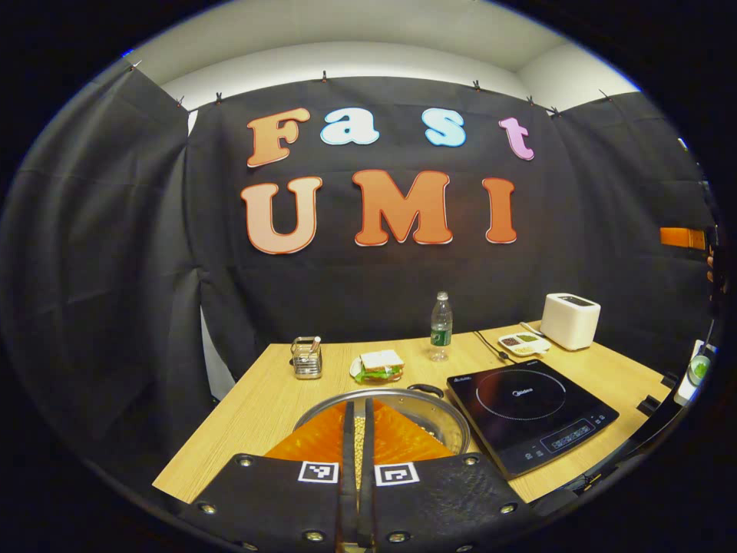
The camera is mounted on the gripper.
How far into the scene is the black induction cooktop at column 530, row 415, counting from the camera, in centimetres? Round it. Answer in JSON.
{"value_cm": 30}

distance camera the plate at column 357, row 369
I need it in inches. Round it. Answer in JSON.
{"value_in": 24}

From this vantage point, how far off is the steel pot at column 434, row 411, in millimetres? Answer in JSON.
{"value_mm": 360}

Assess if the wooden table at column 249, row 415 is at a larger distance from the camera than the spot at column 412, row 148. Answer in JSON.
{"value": false}

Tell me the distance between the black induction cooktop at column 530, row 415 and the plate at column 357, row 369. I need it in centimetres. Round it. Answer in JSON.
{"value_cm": 46}

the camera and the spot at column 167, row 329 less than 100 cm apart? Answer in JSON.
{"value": true}

